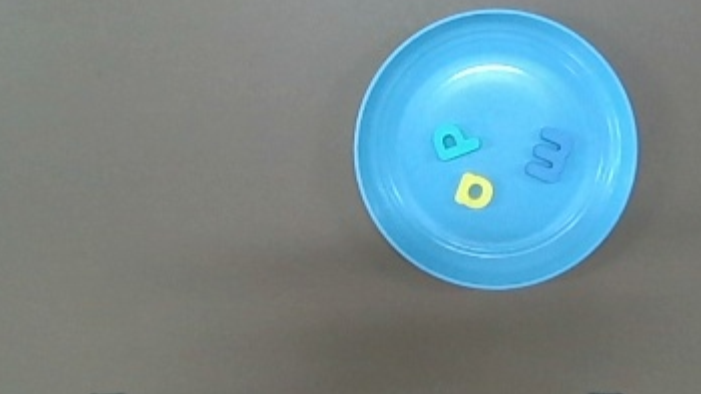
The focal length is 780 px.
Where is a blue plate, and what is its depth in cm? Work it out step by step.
Pixel: (493, 139)
Opposite edges: (355, 150), (635, 150)
Span in pixels = 635 - 355 = 280 px
Actual span ≈ 19.5 cm
Distance from the camera = focal length · actual span / span in pixels = 780 · 19.5 / 280 = 54.3 cm
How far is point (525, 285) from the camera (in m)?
0.546
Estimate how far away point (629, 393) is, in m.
0.573
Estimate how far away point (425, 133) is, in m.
0.559
